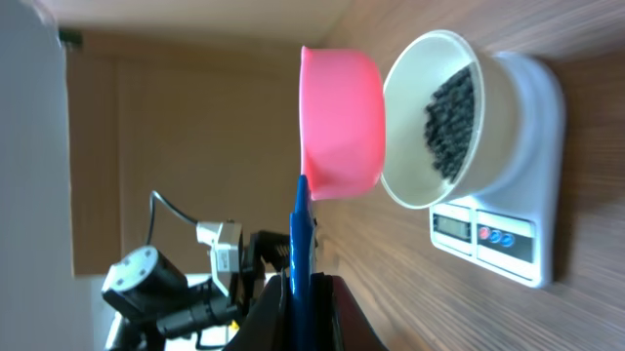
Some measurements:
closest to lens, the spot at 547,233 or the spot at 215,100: spot at 547,233
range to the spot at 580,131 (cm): 25.7
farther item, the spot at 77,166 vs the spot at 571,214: spot at 77,166
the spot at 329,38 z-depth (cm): 91.5
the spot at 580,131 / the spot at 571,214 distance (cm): 6.9
